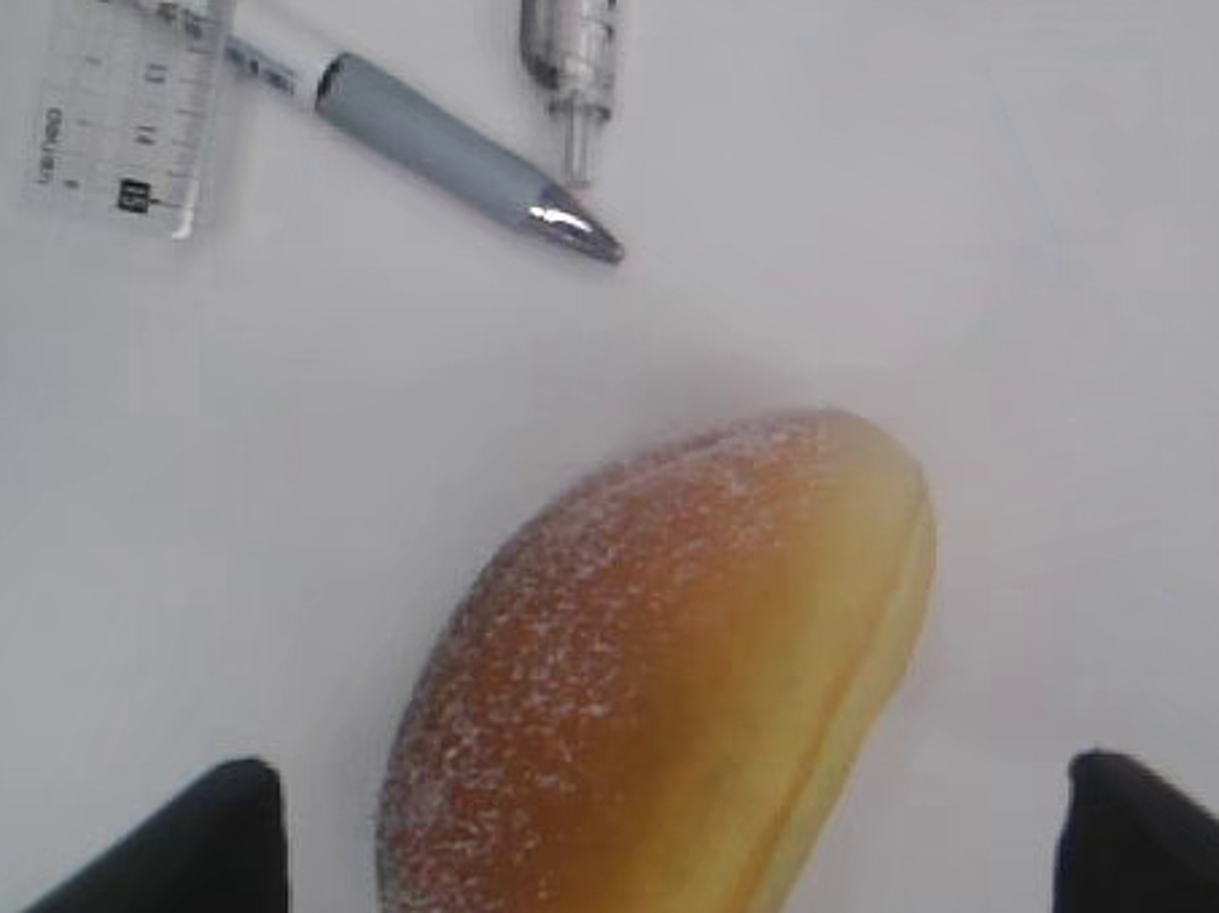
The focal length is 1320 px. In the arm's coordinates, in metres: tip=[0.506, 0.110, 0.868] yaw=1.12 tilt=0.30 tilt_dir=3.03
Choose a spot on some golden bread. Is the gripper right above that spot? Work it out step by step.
Golden bread: at (649, 760)
Spot straight below the gripper: (705, 720)
Error right in the picture: about -0.007 m
Error up in the picture: about -0.004 m
Picture right, in the arm's axes = (cos(yaw), sin(yaw)) = (cos(1.12), sin(1.12)) = (0.436, 0.900)
Picture up, in the arm's axes = (-sin(yaw), cos(yaw)) = (-0.900, 0.436)
Move = error right * picture right + error up * picture up = -0.007 * (0.436, 0.900) + (-0.004) * (-0.900, 0.436) = (0.001, -0.008) m
Target = tip + move = (0.506, 0.110) + (0.001, -0.008) = (0.507, 0.102) m
Distance to move = sqrt(0.001^2 + (-0.008)^2) = 0.008 m
Lined up (within 0.02 m)? 0.008 < 0.02, so yes
